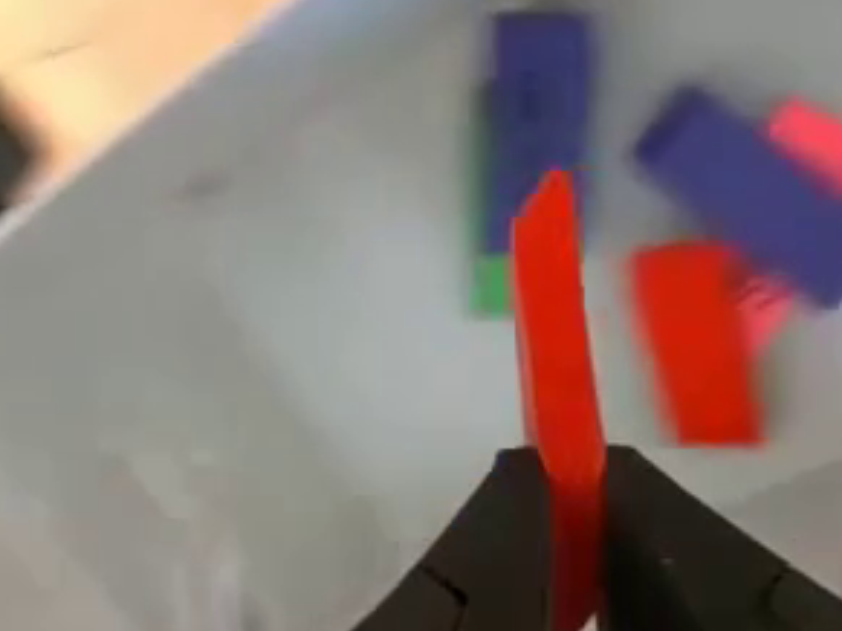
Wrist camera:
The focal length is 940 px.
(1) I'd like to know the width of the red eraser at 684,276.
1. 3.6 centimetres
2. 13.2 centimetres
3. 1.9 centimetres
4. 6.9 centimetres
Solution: 3. 1.9 centimetres
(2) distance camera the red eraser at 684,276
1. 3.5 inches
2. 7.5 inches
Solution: 2. 7.5 inches
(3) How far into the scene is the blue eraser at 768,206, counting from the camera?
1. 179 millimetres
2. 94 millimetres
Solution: 1. 179 millimetres
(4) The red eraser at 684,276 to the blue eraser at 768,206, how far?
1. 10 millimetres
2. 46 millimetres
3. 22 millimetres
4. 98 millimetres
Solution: 3. 22 millimetres
